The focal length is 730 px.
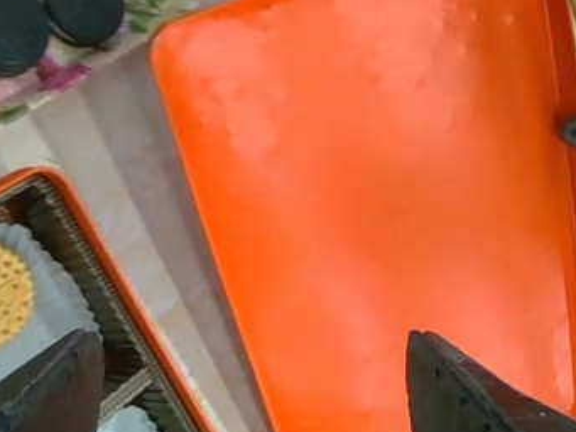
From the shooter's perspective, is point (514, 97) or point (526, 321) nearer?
point (514, 97)

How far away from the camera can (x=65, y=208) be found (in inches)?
12.39

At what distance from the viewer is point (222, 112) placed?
1.129ft

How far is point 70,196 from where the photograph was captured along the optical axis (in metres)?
0.30

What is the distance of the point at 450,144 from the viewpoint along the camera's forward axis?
0.39 m

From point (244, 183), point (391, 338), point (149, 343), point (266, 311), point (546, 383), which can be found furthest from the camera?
point (546, 383)

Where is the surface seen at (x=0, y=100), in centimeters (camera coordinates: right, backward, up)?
(-13.7, -34.3, 5.5)

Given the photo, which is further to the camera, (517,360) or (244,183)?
(517,360)

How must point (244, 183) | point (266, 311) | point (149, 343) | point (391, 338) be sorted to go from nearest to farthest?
1. point (149, 343)
2. point (244, 183)
3. point (266, 311)
4. point (391, 338)

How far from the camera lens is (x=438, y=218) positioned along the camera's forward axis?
0.40 meters

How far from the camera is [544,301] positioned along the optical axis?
1.391 ft

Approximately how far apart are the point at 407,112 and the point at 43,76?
183mm

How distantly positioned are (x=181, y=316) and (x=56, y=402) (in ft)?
0.95

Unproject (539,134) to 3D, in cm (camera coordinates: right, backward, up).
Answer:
(13.3, -39.7, 4.3)

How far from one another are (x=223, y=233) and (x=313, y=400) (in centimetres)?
11.5

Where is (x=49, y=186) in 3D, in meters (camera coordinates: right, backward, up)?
(-0.103, -0.311, 0.013)

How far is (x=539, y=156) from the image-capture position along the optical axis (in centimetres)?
40.1

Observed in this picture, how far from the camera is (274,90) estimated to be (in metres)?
0.35

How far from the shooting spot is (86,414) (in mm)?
136

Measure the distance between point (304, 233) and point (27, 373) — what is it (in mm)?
267

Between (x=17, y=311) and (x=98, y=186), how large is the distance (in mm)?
83

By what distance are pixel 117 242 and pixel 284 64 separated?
0.13 meters

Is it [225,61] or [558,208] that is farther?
[558,208]
